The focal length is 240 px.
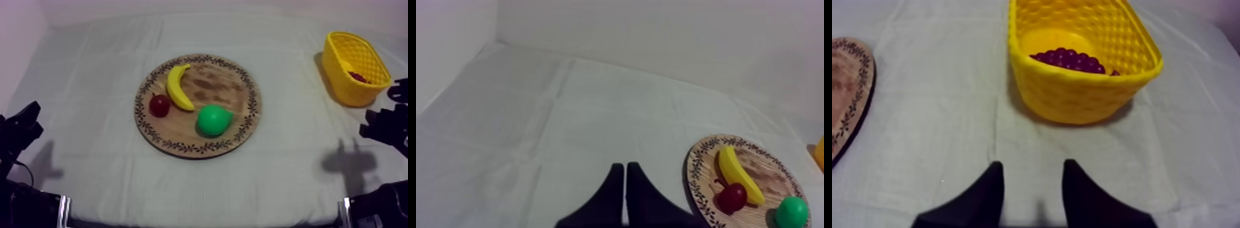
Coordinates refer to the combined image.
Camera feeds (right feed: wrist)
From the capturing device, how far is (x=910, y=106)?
0.278 metres

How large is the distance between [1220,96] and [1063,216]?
16.49 inches

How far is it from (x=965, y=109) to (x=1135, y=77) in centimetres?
20.5

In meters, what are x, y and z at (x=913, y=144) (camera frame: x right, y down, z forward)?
(-0.156, 0.036, 0.252)

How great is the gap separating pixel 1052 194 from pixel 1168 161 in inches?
6.87

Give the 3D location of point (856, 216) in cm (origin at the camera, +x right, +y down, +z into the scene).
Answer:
(-21.4, 11.7, 18.9)

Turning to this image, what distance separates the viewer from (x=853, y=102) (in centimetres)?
25.5

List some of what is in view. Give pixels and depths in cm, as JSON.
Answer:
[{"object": "yellow basket", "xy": [1086, 97], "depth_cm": 23.6}, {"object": "grapes", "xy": [1070, 59], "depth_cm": 29.9}]

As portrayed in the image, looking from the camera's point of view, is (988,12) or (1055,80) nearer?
(1055,80)

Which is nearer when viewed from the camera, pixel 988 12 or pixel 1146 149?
pixel 1146 149

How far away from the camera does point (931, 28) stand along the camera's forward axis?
1.192 feet

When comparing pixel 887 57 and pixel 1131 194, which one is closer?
pixel 1131 194

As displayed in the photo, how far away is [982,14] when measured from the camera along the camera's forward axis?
1.307 feet

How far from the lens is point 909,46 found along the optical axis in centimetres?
33.4

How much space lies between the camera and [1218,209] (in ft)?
0.859

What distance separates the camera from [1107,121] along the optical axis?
0.313 metres

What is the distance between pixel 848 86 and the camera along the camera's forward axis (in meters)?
0.271

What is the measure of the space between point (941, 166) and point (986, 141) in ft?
0.199
